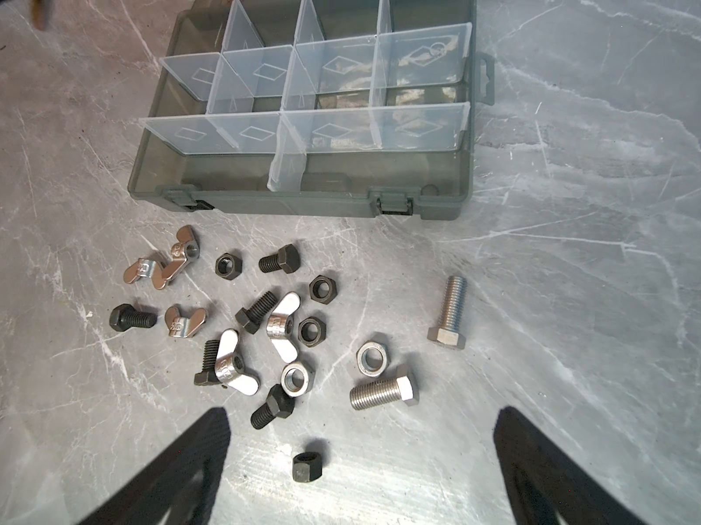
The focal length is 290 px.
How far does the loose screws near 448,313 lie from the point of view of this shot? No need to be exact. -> 22 centimetres
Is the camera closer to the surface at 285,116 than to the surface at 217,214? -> yes
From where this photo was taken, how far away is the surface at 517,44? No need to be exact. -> 26 centimetres
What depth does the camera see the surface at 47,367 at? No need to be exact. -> 32 centimetres
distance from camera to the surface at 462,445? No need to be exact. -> 21 centimetres
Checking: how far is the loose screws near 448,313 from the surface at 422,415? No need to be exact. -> 7 centimetres
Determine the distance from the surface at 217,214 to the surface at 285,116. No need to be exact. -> 12 centimetres
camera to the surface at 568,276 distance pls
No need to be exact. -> 21 centimetres
